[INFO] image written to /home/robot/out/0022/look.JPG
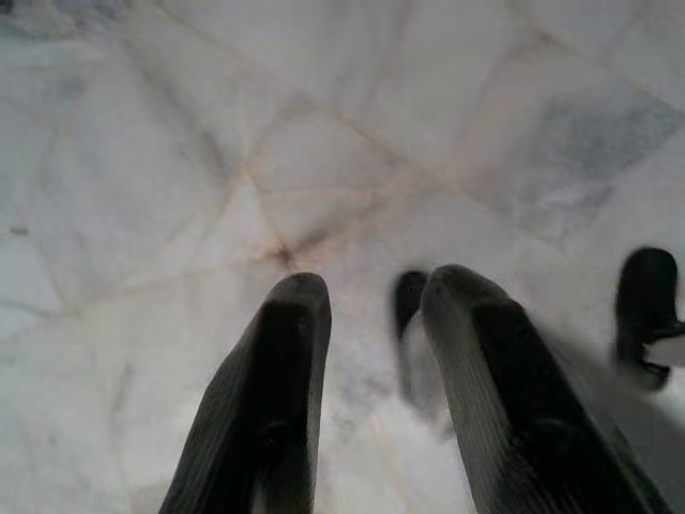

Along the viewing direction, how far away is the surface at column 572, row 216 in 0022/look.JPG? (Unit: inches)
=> 24.5 inches.
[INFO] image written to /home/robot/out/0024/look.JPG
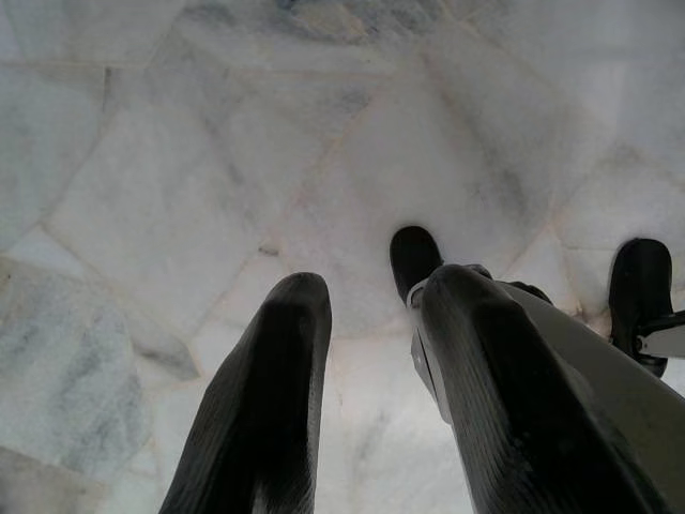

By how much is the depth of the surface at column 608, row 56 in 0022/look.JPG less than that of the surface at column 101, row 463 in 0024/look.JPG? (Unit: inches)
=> 4.3 inches.
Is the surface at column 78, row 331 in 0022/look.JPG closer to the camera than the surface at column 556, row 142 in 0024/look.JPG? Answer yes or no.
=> No.
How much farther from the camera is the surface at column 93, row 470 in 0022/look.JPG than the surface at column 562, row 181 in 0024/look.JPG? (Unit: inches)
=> 4.0 inches.
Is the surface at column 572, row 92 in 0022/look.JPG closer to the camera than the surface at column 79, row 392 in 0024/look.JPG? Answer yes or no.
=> Yes.
